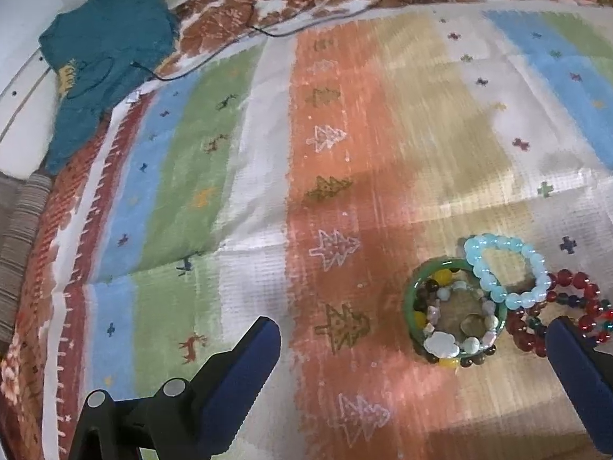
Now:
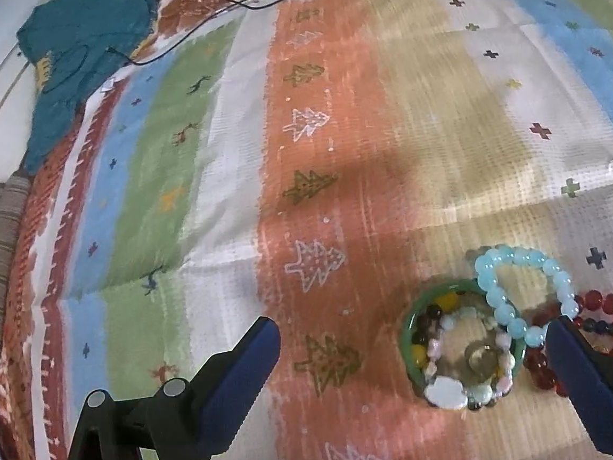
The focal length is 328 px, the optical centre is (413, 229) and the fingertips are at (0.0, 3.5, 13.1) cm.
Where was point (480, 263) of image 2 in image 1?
[468, 244]
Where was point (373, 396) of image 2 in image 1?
[381, 354]
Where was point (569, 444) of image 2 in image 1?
[550, 402]
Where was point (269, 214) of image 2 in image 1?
[295, 209]
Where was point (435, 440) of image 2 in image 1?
[433, 393]
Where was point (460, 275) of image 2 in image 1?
[453, 257]
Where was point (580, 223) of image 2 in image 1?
[554, 217]
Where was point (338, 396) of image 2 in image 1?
[351, 354]
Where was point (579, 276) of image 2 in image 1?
[552, 259]
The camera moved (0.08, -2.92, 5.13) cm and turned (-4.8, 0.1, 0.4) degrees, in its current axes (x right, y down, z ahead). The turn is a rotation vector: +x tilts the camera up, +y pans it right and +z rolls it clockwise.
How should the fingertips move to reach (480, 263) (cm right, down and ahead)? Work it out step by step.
Same point in image 1: (468, 244)
Lens distortion: small
Corrected for the turn = (468, 244) rotated by (4.8, -0.1, -0.4) degrees = (467, 216)
Disparity in y = 216 − 263 = -47 px
Pixels from centre = 216 − 229 = -13 px
Depth = (focal length × move down − pixels from centre × move ahead) / disparity = (328 × (-2.92) − (-13) × 5.13) / (-47) = (-957.76 − (-66.69)) / (-47) = -891.07 / (-47) = 19.0 cm
Right of the camera = (x − centre x) × depth / focal length = (480 − 413) × 19.0 / 328 = 3.9 cm
Down from the camera = (y − centre y) × depth / focal length = (263 − 229) × 19.0 / 328 = 2.0 cm
From the fingertips = (right, down, depth) − fingertips = (3.9, 2.0, 19.0) − (0.0, 3.5, 13.1) = (3.9, -1.5, 5.9) cm
Between the fingers? no
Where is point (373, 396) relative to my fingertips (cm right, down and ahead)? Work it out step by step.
Same point in image 1: (381, 354)
Lens distortion: too large to triangulate
Estimated depth ≈ 17.6 cm
Right of the camera ≈ -2.4 cm
Down from the camera ≈ 9.9 cm
From the fingertips = (right, down, depth) − fingertips = (-2.4, 9.9, 17.6) − (0.0, 3.5, 13.1) = (-2.4, 6.4, 4.5) cm
Between the fingers? no
